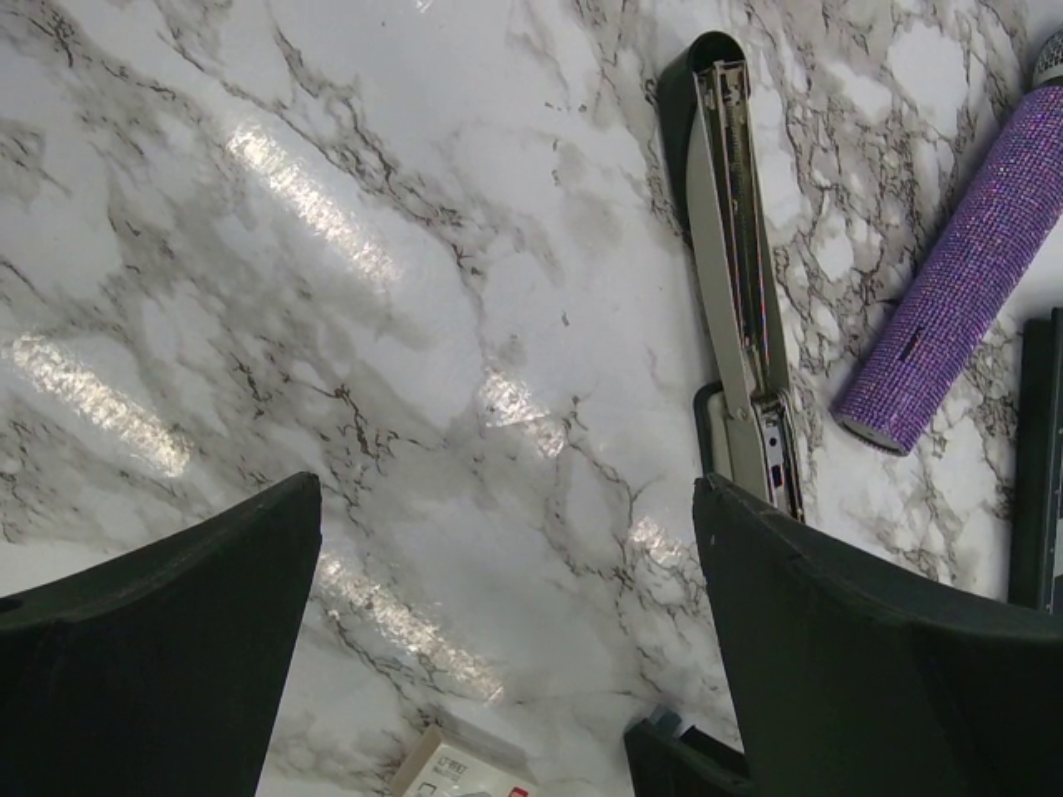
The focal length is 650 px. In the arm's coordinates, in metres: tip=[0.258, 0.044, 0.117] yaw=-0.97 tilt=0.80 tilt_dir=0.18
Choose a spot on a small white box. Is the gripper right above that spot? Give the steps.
Small white box: at (440, 767)
Spot straight below the gripper: (413, 417)
Offset right in the picture ≈ 0.002 m
Offset up in the picture ≈ -0.140 m
Picture right, in the arm's axes = (cos(yaw), sin(yaw)) = (cos(-0.97), sin(-0.97)) = (0.565, -0.825)
Picture up, in the arm's axes = (-sin(yaw), cos(yaw)) = (0.825, 0.565)
Move = offset right × picture right + offset up × picture up = 0.002 × (0.565, -0.825) + (-0.140) × (0.825, 0.565) = (-0.114, -0.081) m
New position = tip + move = (0.258, 0.044) + (-0.114, -0.081) = (0.144, -0.037) m
Distance to move = √((-0.114)² + (-0.081)²) = 0.140 m
Lined up (within 0.02 m)? 0.140 ≥ 0.02, so no
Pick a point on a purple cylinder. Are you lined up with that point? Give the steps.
Purple cylinder: at (1009, 211)
Spot straight below the gripper: (413, 417)
Offset right in the picture ≈ 0.266 m
Offset up in the picture ≈ 0.082 m
Picture right, in the arm's axes = (cos(yaw), sin(yaw)) = (cos(-0.97), sin(-0.97)) = (0.565, -0.825)
Picture up, in the arm's axes = (-sin(yaw), cos(yaw)) = (0.825, 0.565)
Move = offset right × picture right + offset up × picture up = 0.266 × (0.565, -0.825) + 0.082 × (0.825, 0.565) = (0.218, -0.173) m
New position = tip + move = (0.258, 0.044) + (0.218, -0.173) = (0.476, -0.129) m
Distance to move = √(0.218² + (-0.173)²) = 0.278 m
Lined up (within 0.02 m)? 0.278 ≥ 0.02, so no
